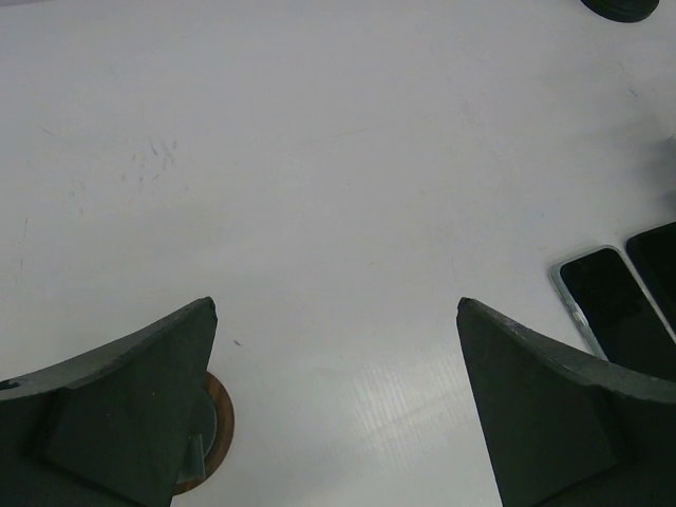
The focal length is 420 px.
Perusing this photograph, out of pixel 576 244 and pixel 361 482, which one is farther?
pixel 576 244

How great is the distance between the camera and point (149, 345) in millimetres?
98

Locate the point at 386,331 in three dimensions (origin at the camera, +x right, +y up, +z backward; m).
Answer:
(0.039, -0.061, -0.356)

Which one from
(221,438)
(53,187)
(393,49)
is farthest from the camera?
(393,49)

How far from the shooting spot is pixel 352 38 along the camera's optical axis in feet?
1.56

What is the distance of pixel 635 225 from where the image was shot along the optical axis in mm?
420

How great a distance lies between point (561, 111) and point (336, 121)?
258 millimetres

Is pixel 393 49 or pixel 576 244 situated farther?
pixel 393 49

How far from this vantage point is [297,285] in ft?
1.19

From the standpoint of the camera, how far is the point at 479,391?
0.12m

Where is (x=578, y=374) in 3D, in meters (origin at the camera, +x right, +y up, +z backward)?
(0.046, -0.022, -0.080)

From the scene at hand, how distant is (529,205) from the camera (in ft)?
1.36

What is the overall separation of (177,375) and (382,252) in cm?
28.3

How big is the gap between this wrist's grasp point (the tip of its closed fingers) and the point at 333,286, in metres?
0.22

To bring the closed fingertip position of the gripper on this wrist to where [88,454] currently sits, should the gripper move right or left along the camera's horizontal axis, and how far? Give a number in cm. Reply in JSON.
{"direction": "left", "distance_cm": 4.4}

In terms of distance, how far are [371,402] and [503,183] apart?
0.26 meters

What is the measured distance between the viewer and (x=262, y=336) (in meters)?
0.34

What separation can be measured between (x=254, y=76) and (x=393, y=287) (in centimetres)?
27.2

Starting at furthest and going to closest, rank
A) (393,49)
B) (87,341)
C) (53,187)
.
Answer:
1. (393,49)
2. (53,187)
3. (87,341)

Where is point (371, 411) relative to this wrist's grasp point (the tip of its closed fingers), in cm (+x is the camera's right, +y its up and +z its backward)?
(2.6, -10.4, -18.1)

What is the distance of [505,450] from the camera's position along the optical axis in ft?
0.35

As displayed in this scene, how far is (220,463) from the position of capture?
30.6 cm

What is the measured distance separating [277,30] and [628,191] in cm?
42.5

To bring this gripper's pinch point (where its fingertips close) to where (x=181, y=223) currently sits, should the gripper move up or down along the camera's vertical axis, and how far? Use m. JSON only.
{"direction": "up", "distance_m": 0.050}

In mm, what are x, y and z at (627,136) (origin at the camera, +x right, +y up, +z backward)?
(324, 139, -462)

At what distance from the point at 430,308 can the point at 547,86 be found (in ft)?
1.03
